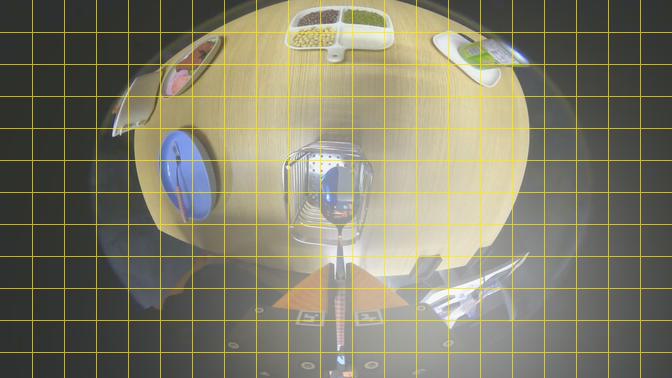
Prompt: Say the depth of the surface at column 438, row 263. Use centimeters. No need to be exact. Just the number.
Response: 30

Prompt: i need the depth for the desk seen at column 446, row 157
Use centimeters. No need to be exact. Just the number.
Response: 22

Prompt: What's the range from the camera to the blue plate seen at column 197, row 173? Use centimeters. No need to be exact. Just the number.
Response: 25

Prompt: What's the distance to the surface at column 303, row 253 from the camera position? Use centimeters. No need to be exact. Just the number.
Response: 32

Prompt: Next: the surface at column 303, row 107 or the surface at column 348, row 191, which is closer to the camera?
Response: surface at column 348, row 191

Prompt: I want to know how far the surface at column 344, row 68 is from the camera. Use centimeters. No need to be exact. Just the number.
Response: 17

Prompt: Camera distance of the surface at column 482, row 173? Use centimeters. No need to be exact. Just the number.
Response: 22

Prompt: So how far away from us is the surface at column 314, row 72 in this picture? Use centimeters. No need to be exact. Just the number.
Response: 17

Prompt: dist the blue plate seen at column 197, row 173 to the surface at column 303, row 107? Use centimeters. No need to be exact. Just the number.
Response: 25

